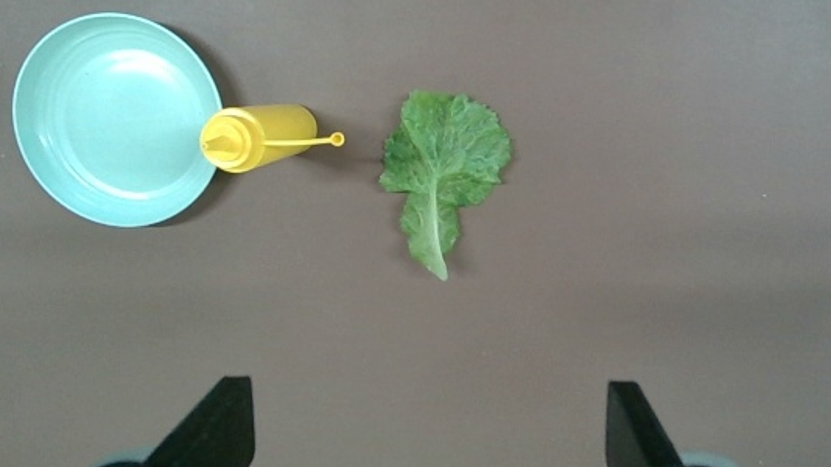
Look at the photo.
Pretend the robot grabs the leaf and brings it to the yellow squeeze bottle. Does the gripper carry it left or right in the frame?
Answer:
left
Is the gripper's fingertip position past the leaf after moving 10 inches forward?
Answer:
no
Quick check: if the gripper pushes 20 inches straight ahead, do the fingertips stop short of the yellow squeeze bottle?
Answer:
no
